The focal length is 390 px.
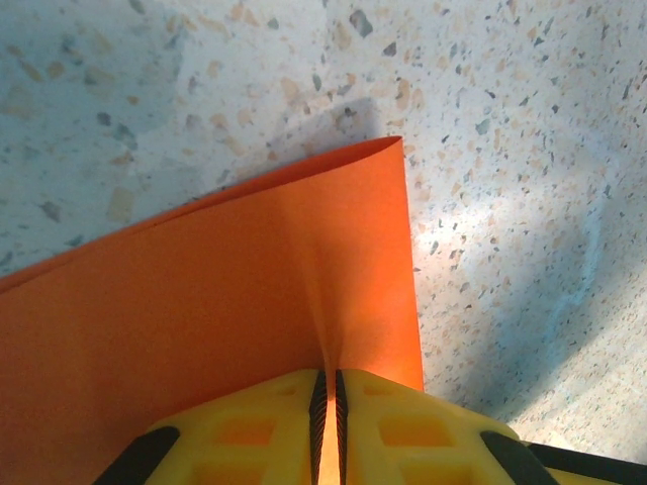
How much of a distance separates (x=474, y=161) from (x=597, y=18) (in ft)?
0.16

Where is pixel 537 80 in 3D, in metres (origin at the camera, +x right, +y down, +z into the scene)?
(0.052, -0.039, 0.095)

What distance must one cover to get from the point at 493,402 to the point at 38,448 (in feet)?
0.45

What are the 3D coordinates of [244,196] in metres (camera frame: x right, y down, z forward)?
(-0.013, -0.008, 0.066)

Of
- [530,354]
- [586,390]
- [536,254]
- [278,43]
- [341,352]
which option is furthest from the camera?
[586,390]

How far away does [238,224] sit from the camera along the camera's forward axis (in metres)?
0.07

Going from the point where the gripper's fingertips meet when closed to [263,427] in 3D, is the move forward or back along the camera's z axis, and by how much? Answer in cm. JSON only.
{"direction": "back", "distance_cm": 2.5}

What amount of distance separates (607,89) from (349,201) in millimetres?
90

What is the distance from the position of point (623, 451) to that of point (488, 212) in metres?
0.29

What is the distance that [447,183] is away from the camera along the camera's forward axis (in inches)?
3.59

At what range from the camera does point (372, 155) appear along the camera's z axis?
75mm

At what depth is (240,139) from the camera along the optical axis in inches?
2.50

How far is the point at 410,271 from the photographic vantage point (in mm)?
93

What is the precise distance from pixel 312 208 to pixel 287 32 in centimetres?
2.9

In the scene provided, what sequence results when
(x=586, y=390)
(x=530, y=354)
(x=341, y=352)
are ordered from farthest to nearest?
(x=586, y=390) → (x=530, y=354) → (x=341, y=352)

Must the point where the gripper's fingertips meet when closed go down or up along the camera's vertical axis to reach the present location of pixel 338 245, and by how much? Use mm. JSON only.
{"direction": "up", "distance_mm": 34}

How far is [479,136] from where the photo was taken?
91mm

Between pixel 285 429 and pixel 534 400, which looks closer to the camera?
pixel 285 429

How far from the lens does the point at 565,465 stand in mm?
110

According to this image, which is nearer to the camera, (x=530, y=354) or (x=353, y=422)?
(x=353, y=422)

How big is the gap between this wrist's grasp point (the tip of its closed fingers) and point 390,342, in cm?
1.9

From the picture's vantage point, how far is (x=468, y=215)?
9.9 cm

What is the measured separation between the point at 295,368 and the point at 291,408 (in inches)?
0.63

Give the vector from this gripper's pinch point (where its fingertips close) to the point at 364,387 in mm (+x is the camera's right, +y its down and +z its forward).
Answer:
(7, -6, -16)

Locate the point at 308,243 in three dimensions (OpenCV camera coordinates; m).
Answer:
(-0.003, 0.000, 0.075)

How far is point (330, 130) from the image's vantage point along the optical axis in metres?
0.07

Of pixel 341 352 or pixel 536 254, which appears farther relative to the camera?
pixel 536 254
